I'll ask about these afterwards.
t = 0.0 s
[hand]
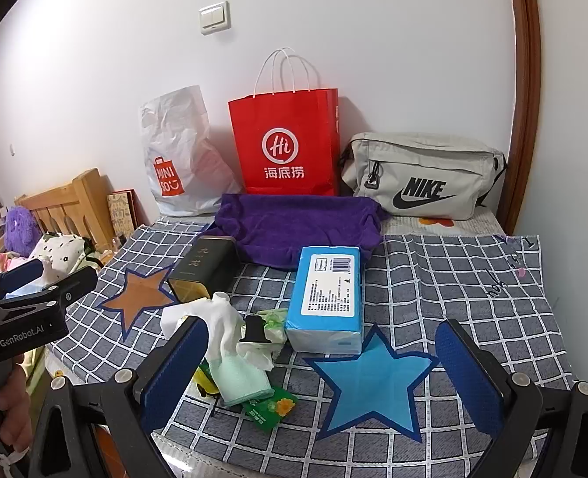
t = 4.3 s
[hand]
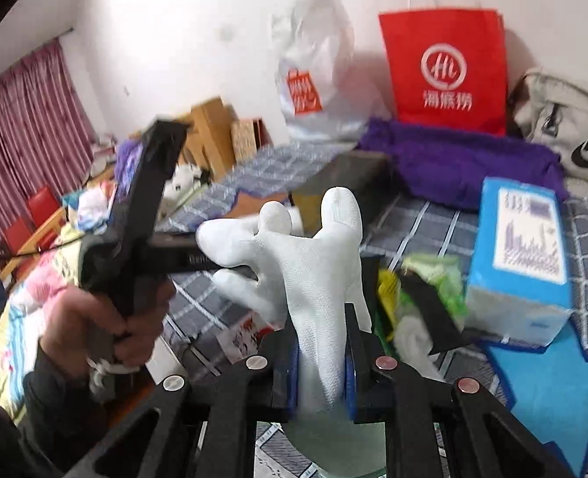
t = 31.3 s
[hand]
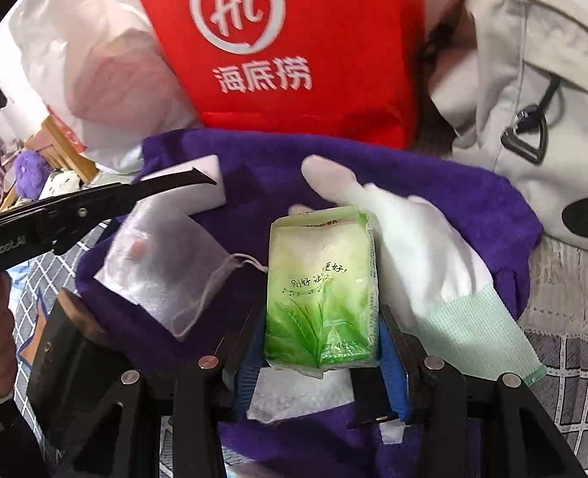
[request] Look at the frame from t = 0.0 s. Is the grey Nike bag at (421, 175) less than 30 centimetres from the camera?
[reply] No
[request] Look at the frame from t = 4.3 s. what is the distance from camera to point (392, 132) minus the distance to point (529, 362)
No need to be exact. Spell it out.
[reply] Thirty-five centimetres
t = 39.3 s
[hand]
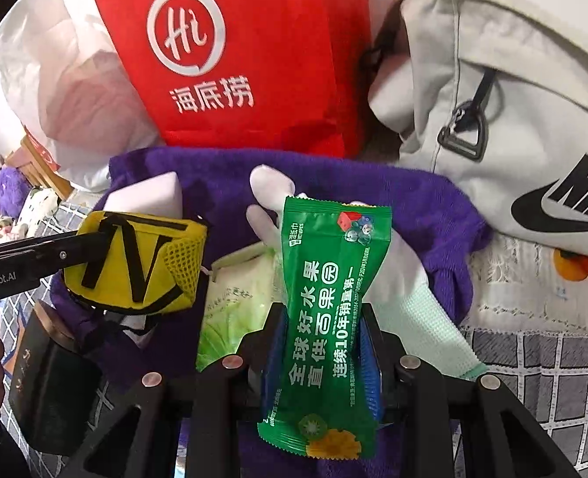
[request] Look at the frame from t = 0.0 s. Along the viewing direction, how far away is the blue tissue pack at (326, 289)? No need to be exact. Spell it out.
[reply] Thirty-four centimetres
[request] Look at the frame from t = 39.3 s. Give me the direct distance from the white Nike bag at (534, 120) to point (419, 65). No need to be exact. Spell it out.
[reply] Eight centimetres
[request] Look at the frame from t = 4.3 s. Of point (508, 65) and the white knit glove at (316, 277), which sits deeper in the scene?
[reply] Point (508, 65)
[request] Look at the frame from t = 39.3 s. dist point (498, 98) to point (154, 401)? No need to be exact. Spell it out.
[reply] Twenty-one centimetres
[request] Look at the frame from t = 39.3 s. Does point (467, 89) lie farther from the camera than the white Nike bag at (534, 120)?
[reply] Yes
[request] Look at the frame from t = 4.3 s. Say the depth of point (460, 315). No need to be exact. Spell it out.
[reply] Seventeen centimetres
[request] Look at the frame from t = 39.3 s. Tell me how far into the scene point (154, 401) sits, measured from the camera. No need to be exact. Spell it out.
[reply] Six centimetres
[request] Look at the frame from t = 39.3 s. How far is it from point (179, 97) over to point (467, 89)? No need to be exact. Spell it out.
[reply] Twenty-four centimetres
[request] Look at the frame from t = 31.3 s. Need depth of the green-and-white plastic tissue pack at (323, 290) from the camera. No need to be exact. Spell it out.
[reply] Eleven centimetres
